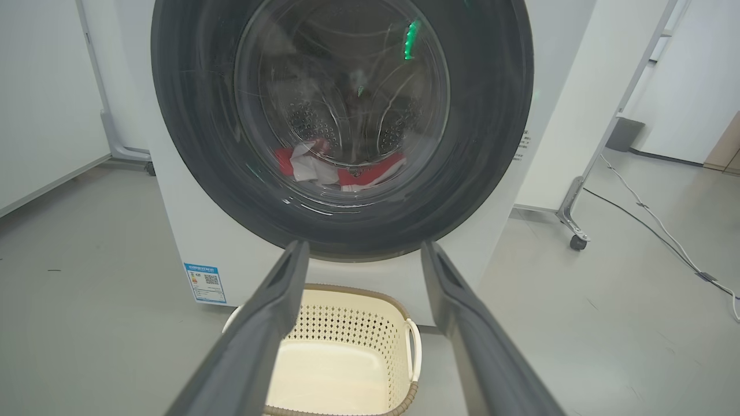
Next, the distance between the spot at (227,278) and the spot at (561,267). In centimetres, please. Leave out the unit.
97.6
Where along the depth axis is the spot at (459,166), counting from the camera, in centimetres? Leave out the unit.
38.7
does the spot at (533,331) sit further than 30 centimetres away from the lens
yes
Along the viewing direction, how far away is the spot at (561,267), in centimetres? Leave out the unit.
91.5
